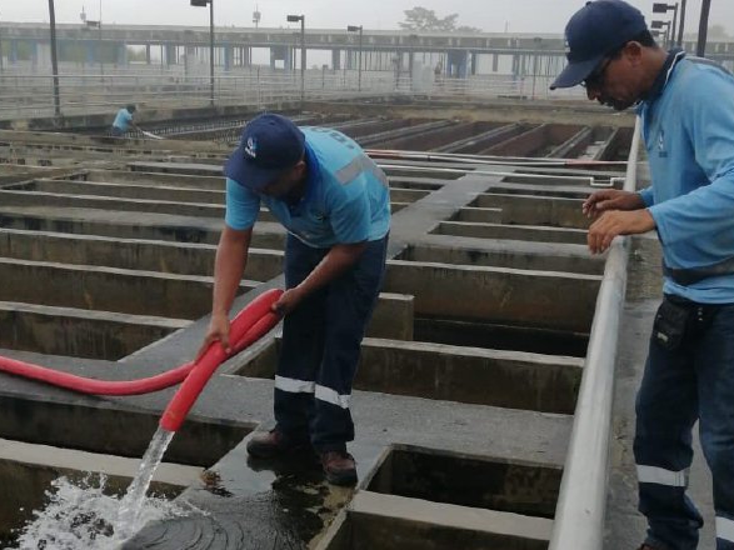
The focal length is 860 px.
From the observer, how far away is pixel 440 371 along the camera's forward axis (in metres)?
5.70

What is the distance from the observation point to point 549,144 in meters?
30.9

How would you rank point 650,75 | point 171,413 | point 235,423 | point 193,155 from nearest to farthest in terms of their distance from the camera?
point 650,75 → point 171,413 → point 235,423 → point 193,155

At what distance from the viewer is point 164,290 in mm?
7102

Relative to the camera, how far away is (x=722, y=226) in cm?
267

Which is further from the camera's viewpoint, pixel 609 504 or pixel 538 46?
pixel 538 46

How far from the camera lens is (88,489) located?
4.05 m

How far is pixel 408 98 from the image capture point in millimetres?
43859

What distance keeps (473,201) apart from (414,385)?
5.93m

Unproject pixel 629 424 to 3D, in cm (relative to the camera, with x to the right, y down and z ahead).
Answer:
(144, 82, 472)

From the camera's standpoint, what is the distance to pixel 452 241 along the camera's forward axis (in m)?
8.76

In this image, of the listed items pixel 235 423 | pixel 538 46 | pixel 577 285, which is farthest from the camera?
pixel 538 46

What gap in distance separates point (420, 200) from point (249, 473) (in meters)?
7.61

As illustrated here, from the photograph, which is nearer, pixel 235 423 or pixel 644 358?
pixel 235 423

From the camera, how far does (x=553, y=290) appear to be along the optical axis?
7.37 metres

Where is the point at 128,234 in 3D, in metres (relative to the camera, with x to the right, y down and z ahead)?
(-2.54, -0.43, 9.09)

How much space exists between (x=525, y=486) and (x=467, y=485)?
30 centimetres

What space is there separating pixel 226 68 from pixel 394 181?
65.8 meters

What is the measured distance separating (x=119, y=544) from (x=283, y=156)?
179 cm

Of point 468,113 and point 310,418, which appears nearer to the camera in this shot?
point 310,418

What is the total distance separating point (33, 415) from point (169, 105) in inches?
1014

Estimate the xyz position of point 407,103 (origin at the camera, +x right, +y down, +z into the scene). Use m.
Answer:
(1.85, -7.94, 39.58)

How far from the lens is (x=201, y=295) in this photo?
23.0 feet
